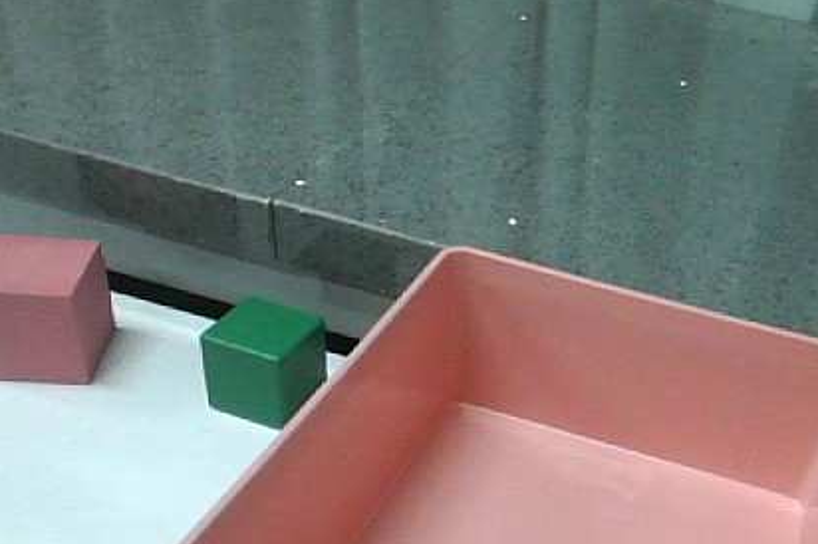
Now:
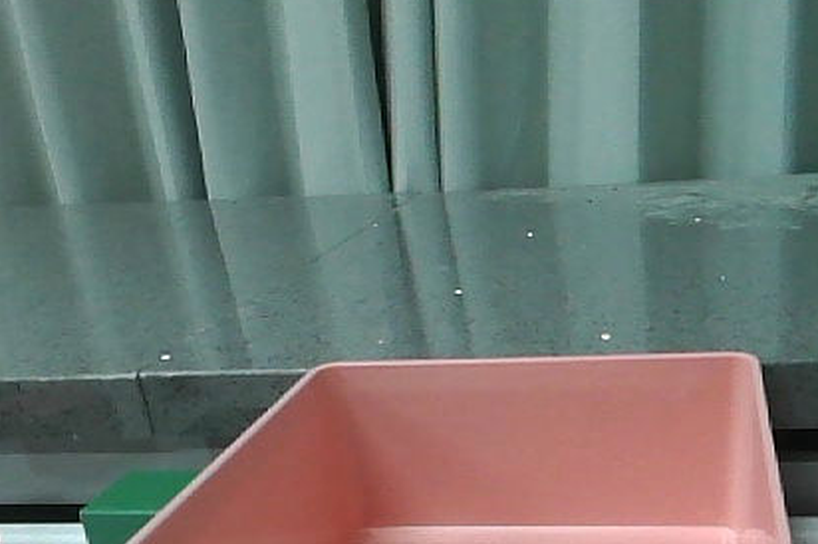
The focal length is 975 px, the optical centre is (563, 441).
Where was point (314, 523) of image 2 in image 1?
[415, 406]
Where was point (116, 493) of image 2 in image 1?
[233, 322]
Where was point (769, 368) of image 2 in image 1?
out of view
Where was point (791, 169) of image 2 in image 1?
out of view
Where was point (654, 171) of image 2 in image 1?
out of view
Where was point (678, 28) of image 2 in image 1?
out of view
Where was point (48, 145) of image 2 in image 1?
out of view
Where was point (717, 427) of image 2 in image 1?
out of view
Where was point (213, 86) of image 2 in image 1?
out of view
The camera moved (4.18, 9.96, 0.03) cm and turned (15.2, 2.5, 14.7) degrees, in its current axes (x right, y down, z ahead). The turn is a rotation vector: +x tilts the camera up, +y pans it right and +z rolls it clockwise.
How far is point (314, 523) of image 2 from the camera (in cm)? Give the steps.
In image 1: (415, 406)
Lens distortion: small
Corrected for the turn = (415, 406) rotated by (-15.2, -2.5, -14.7) degrees = (396, 713)
Shift in y = 713 - 523 = 190 px
Pixels from centre = 713 - 441 = 272 px
Depth = (focal length * move down - pixels from centre * move ahead) / shift = (975 * 9.96 - 272 * 0.03) / 190 = (9711 - 8.16) / 190 = 9702.84 / 190 = 51.1 cm
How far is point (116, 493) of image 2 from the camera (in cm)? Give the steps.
In image 1: (233, 322)
Lens distortion: small
Corrected for the turn = (233, 322) rotated by (-15.2, -2.5, -14.7) degrees = (193, 676)
Shift in y = 676 - 493 = 183 px
Pixels from centre = 676 - 441 = 235 px
Depth = (focal length * move down - pixels from centre * move ahead) / shift = (975 * 9.96 - 235 * 0.03) / 183 = (9711 - 7.05) / 183 = 9703.95 / 183 = 53.0 cm
